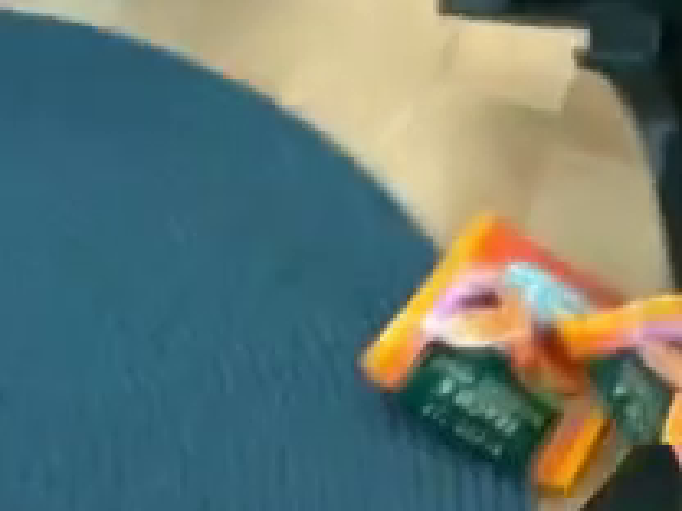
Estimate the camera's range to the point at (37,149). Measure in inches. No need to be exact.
14
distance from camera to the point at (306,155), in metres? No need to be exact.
0.36
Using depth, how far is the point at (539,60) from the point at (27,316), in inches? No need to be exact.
8
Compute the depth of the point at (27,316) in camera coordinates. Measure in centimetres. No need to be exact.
32
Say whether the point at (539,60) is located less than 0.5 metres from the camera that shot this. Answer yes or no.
yes
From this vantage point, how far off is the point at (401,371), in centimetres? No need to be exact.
29
